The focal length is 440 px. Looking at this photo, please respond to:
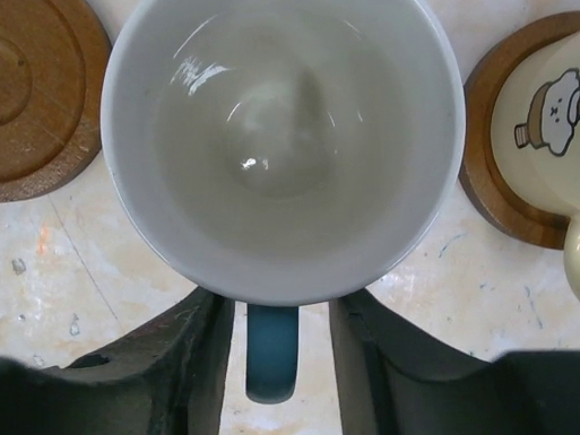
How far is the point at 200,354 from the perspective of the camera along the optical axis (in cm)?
8.7

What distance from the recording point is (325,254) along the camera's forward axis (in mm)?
107

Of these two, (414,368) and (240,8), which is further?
(240,8)

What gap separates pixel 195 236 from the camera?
0.106 metres

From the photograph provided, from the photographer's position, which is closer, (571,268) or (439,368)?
(439,368)

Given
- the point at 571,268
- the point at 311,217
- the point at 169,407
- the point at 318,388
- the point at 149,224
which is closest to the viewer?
the point at 169,407

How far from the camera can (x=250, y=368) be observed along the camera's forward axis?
110 mm

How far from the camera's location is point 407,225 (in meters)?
0.101

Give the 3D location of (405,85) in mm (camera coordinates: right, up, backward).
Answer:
(28, 32, -107)

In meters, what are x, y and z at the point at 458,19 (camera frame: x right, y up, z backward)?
(0.078, 0.092, -0.204)

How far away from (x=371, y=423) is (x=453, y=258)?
0.491 ft

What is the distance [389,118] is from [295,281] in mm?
49

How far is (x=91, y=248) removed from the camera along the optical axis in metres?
0.208

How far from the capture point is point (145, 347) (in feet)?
0.270

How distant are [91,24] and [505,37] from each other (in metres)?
0.187

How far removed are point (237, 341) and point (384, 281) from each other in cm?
7.7

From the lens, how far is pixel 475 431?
4.7 centimetres

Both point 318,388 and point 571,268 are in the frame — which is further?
point 318,388

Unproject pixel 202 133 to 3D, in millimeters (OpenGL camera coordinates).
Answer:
(-24, 23, -123)

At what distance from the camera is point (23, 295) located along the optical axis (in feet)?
0.685

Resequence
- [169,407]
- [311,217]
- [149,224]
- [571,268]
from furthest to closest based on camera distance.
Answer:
[571,268]
[311,217]
[149,224]
[169,407]

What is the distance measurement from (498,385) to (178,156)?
9.3cm

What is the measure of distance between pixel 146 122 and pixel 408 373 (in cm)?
7.8
